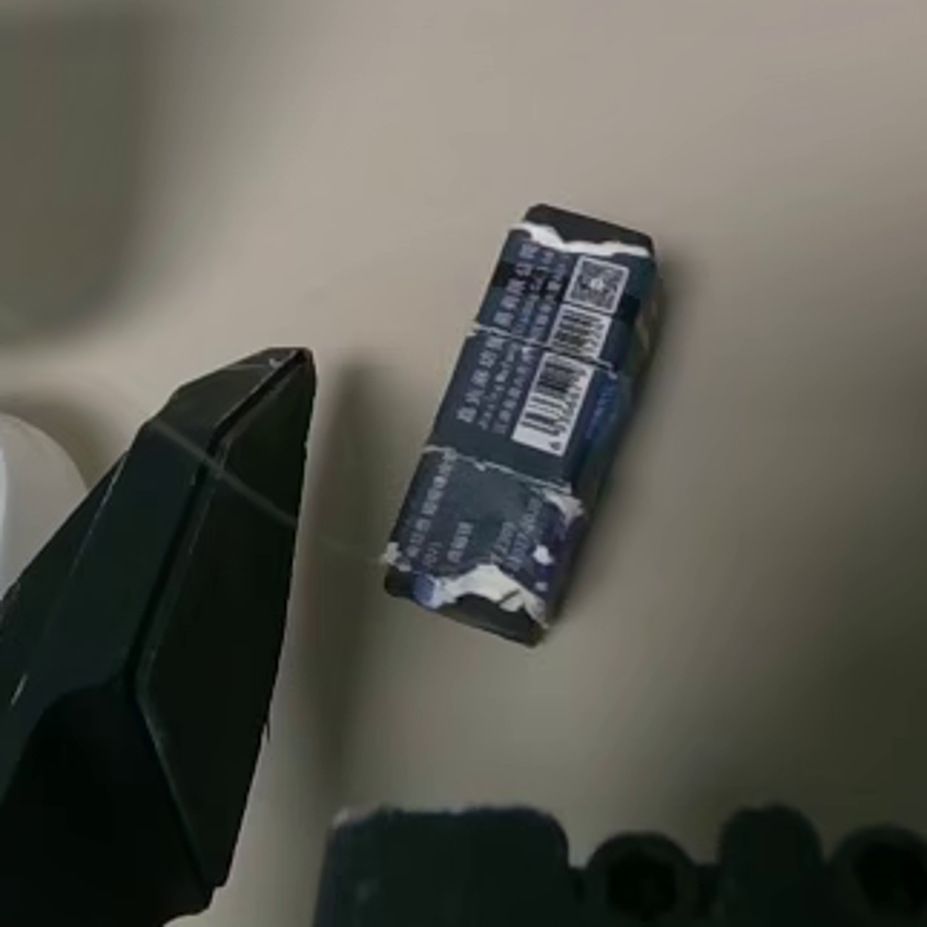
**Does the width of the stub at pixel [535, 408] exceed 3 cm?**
no

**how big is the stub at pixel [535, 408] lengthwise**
4.5 cm

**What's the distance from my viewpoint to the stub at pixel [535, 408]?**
11.7 cm

